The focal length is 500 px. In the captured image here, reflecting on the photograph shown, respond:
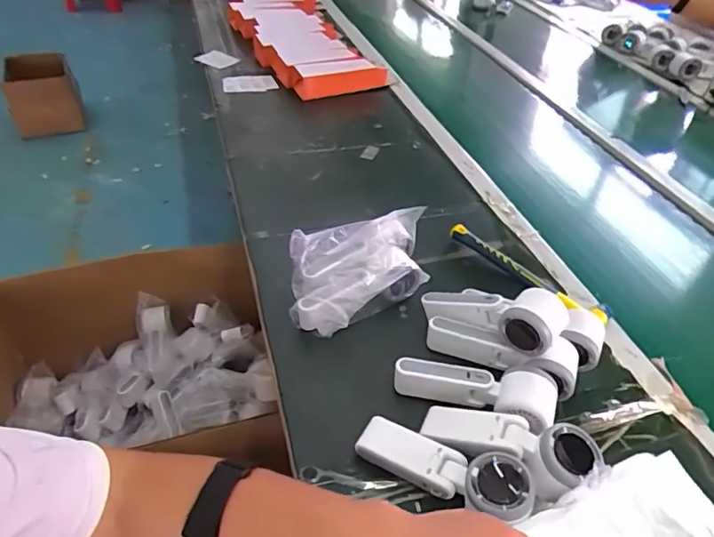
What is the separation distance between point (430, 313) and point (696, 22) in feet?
5.13

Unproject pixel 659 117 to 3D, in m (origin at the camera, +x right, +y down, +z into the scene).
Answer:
(1.079, -0.537, 1.798)

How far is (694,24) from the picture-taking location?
5.115ft

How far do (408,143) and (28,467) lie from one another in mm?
840

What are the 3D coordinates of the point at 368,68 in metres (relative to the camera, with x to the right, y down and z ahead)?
(0.027, -0.449, 1.129)

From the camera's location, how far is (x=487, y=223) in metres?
0.84

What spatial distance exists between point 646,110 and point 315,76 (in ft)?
4.42

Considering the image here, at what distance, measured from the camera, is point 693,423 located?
54.6cm

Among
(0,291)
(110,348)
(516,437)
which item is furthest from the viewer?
(110,348)

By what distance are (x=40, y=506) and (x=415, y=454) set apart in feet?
1.01

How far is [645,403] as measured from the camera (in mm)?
562

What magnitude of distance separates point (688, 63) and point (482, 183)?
81.7cm

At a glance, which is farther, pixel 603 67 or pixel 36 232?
pixel 36 232

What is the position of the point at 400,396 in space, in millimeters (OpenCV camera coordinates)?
(49, 143, 564)

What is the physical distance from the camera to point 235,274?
3.145 ft

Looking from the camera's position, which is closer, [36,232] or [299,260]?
[299,260]

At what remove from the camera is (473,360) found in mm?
598

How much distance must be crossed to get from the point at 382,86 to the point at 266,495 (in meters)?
0.99

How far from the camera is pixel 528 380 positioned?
0.52 metres

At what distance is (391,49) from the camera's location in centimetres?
144.2

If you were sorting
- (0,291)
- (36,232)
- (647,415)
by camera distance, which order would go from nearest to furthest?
(647,415), (0,291), (36,232)

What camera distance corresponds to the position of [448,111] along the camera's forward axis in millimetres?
1590

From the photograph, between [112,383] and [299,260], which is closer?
[299,260]
